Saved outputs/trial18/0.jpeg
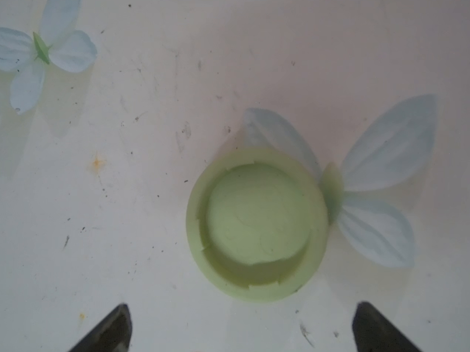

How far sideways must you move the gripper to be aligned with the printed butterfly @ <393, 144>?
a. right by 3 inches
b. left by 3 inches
a. right by 3 inches
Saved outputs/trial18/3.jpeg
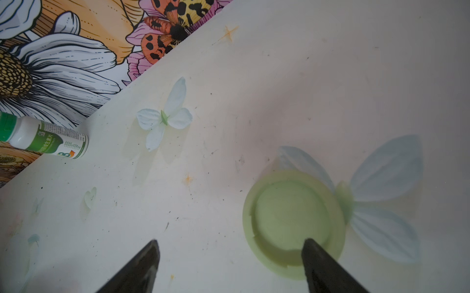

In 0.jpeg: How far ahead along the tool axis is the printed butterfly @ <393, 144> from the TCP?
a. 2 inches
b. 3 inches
b. 3 inches
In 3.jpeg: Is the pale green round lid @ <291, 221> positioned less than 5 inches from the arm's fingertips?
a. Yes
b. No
a. Yes
